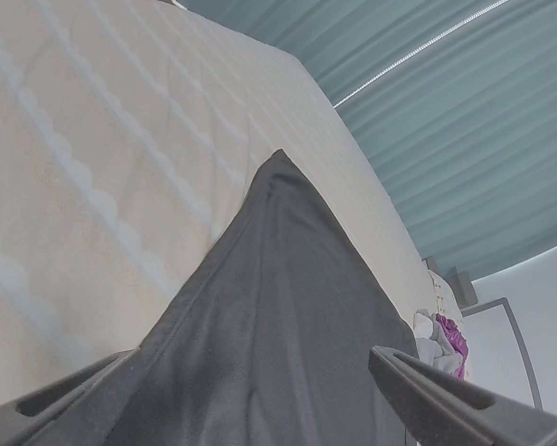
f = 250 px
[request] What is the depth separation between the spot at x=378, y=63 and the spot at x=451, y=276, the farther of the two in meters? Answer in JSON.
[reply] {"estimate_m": 0.514}
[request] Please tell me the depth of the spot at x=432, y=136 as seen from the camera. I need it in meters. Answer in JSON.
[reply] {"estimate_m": 1.362}
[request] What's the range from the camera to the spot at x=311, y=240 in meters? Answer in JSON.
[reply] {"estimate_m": 0.366}
